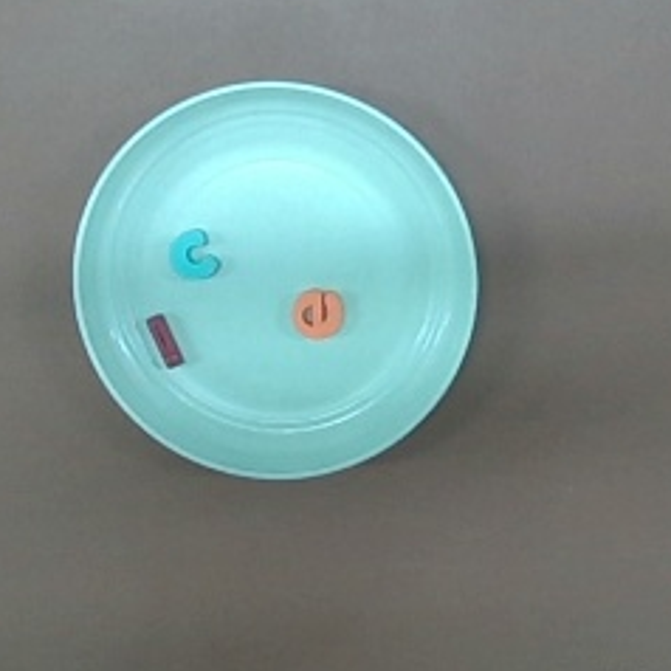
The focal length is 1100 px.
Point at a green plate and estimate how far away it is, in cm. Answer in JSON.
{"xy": [274, 226], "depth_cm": 54.8}
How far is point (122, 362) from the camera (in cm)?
54.8
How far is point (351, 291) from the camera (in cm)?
55.2
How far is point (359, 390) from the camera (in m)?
0.56
